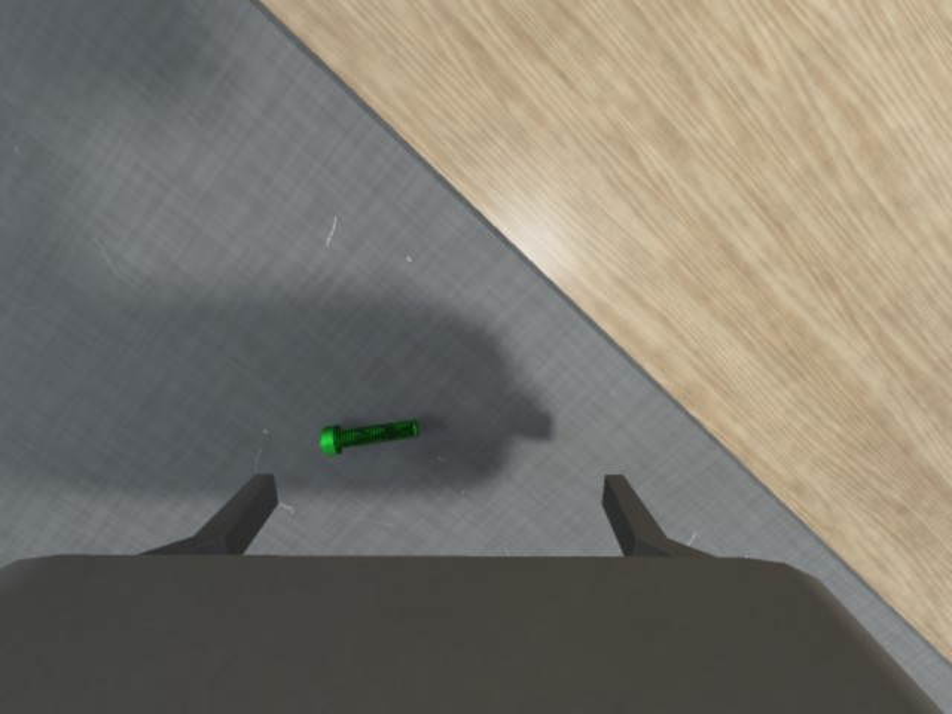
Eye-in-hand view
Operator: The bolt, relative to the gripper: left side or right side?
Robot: left
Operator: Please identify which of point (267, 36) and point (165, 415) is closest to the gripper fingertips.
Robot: point (165, 415)
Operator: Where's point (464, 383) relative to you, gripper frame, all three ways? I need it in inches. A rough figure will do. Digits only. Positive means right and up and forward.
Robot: (0, 1, 1)
